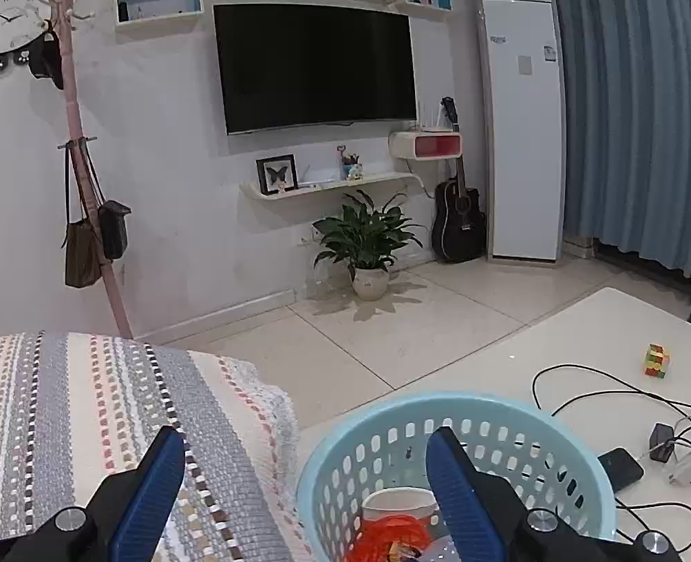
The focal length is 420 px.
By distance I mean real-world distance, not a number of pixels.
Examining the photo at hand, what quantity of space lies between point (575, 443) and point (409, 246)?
220.8 cm

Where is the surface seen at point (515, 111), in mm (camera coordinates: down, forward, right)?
(-1003, 2204, 999)

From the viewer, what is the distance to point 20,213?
4.460 feet

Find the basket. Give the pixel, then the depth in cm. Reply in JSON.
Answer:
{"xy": [345, 490], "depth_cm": 37.0}

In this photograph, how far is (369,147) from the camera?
2181 mm

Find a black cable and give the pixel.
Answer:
[620, 390]

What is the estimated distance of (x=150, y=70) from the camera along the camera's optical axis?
1511 mm

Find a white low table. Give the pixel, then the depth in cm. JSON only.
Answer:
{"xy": [586, 339], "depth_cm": 95.3}

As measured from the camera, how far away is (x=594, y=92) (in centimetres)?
212.5

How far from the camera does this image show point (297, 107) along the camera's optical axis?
1.84 metres

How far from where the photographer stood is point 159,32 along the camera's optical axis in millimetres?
1471

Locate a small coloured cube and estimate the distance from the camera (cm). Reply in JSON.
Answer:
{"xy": [656, 361], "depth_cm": 77.4}

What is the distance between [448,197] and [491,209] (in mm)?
281

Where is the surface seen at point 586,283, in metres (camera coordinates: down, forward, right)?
(-0.024, 2.202, 1.415)

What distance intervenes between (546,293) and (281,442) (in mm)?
2158

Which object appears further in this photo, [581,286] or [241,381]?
[581,286]

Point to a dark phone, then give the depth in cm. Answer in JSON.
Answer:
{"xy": [620, 467], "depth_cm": 55.4}

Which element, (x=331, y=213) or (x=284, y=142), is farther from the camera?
(x=331, y=213)

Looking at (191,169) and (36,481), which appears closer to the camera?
(36,481)

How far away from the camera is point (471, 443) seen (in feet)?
1.35

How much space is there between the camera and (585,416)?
70.2cm

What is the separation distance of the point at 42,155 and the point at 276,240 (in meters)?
1.17

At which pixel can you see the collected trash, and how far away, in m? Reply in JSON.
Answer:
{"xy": [407, 559], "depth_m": 0.321}
